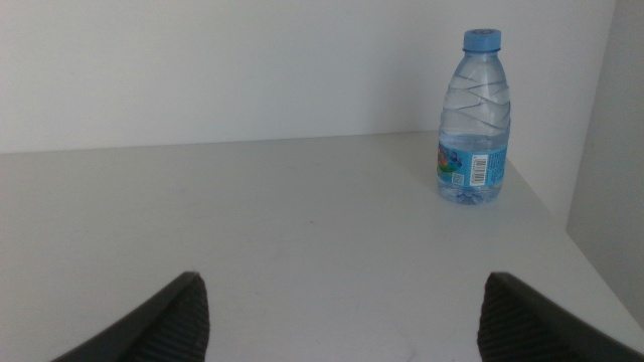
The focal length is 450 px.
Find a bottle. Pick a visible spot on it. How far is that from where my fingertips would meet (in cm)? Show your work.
Where the fingertips would meet: pixel (347, 301), depth ~ 11.9 cm
Bottle: pixel (475, 116), depth ~ 42.0 cm
Ahead = object depth - fingertip depth = 42.0 - 11.9 = 30.1 cm
Right of the fingertips ~ 13.5 cm
Down from the fingertips ~ -9.0 cm
Distance = sqrt(ahead**2 + right**2 + down**2) = sqrt(30.1**2 + 13.5**2 + (-9.0)**2) = 34.2 cm
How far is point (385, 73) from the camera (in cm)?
60.3
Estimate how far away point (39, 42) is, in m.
0.58
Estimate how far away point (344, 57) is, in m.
0.59
